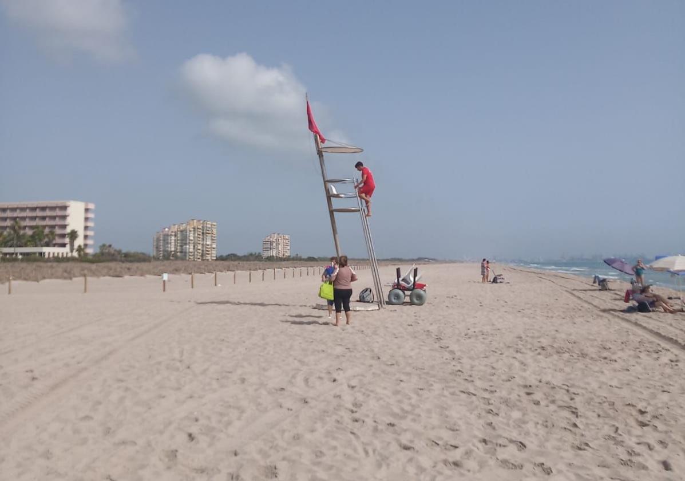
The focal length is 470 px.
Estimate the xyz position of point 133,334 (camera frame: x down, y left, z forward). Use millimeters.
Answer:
(1896, 4219, 9461)

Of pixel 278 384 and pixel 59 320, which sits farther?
pixel 59 320

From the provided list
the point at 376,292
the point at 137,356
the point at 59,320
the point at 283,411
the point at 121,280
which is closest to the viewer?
the point at 283,411

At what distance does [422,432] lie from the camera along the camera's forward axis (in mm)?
4445

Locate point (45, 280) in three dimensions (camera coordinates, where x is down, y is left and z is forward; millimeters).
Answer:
(2542, 18716, 29594)

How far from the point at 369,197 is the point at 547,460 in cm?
895

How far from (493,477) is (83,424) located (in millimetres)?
3846

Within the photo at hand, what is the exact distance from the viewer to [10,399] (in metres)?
5.37

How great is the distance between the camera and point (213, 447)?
4102mm

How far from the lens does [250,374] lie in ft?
21.1

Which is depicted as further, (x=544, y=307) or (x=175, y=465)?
(x=544, y=307)

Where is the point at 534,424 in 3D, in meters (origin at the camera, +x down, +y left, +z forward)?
(1.83, -1.92, 4.70)

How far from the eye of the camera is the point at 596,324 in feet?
37.0

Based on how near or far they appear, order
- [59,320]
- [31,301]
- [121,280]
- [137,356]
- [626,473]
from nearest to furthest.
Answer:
[626,473] → [137,356] → [59,320] → [31,301] → [121,280]

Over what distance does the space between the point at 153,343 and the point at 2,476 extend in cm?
505

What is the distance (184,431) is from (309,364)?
270 centimetres

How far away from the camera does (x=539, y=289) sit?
23641 mm

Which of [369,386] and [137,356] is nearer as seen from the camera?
[369,386]

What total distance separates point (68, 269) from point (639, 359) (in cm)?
4410

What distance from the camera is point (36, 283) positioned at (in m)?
27.8

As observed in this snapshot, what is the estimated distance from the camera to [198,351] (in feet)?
25.6

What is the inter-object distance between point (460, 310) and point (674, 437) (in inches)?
369

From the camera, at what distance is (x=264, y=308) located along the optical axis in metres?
13.9
